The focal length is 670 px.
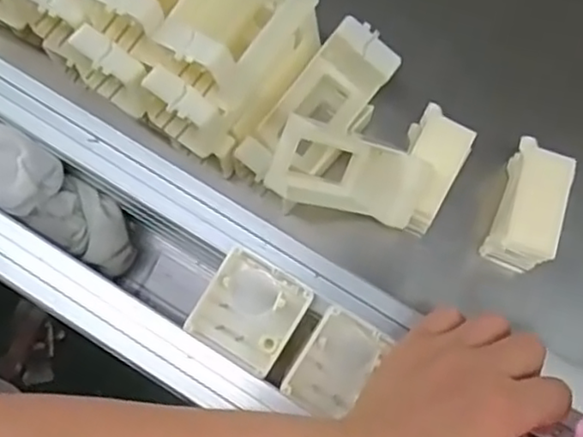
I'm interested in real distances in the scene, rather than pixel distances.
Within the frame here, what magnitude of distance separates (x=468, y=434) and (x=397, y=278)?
0.783ft

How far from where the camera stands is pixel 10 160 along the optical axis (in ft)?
1.27

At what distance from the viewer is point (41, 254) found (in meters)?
0.36

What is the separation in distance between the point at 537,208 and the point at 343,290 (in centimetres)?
17.2

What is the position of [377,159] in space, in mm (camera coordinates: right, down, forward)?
(61, -42, 474)

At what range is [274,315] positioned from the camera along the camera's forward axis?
356 mm

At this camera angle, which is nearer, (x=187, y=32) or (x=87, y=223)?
(x=187, y=32)

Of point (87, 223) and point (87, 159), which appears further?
point (87, 223)

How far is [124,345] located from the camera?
13.95 inches

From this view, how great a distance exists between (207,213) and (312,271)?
0.07 meters

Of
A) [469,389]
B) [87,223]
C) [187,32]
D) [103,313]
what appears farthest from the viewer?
[87,223]

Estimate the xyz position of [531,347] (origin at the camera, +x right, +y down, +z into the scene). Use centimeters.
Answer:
(11.6, 6.2, 32.0)

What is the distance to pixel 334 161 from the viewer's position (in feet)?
1.66

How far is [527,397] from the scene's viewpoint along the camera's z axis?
0.30 m

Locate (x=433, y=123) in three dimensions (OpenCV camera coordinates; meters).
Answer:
(0.103, -0.069, 0.485)

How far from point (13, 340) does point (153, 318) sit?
0.90 m

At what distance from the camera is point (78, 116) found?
386 millimetres

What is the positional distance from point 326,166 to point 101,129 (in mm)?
178

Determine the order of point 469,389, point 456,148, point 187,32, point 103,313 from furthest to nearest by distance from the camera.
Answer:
1. point 456,148
2. point 187,32
3. point 103,313
4. point 469,389

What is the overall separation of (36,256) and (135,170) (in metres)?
0.07

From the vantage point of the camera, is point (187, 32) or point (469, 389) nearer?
point (469, 389)

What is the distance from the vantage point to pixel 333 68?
489mm

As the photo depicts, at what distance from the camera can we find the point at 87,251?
44.0 cm
